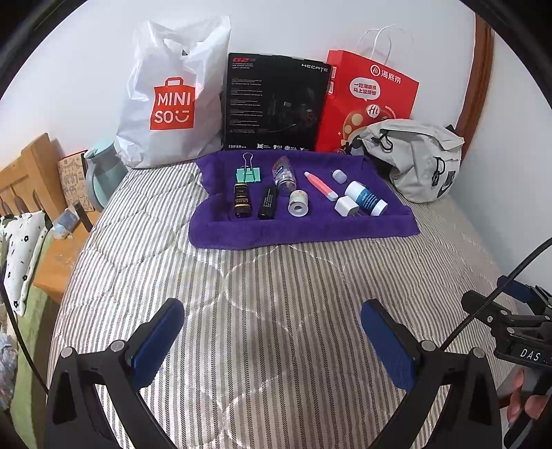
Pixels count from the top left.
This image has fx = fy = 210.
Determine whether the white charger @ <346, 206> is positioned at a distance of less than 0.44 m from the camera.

yes

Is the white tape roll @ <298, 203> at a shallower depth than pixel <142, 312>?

no

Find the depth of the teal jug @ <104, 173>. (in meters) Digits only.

0.364

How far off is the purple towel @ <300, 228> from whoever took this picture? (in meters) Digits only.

0.270

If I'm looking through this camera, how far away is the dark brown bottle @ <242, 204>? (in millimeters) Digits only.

313

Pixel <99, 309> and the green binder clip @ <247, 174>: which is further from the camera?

green binder clip @ <247, 174>

